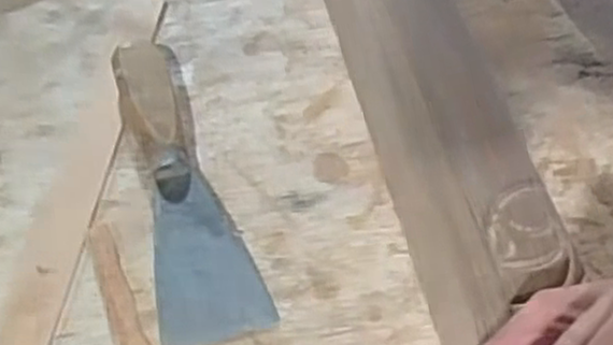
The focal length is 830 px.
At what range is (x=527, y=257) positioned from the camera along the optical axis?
31.3 centimetres

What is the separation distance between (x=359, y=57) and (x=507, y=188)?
0.321 ft

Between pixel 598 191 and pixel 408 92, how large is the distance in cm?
10.1

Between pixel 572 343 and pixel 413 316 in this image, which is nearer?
pixel 572 343

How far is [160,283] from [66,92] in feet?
0.429

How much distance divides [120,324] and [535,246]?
16.6 centimetres

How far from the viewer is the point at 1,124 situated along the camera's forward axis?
15.98 inches

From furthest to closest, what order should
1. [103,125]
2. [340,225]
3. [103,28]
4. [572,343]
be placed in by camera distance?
[103,28] → [103,125] → [340,225] → [572,343]

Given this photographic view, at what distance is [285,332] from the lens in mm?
331

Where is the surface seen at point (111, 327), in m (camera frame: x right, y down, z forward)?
(-0.078, 0.062, 0.330)

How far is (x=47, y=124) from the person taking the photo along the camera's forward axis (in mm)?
406

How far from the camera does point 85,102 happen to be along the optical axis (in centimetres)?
41.4

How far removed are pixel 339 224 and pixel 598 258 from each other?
113mm

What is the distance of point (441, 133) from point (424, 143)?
11 mm

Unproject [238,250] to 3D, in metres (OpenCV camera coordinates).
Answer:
(-0.029, 0.034, 0.353)

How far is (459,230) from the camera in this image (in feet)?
1.020

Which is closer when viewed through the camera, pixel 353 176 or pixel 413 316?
pixel 413 316

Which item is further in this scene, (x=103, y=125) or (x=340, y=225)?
(x=103, y=125)

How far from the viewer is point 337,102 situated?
1.372 feet

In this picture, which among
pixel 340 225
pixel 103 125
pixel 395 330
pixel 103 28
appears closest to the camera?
pixel 395 330

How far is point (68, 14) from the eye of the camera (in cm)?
46.2

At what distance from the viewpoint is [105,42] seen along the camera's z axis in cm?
44.4

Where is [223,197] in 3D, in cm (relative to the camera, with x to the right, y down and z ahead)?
(-3.8, 1.1, 37.5)
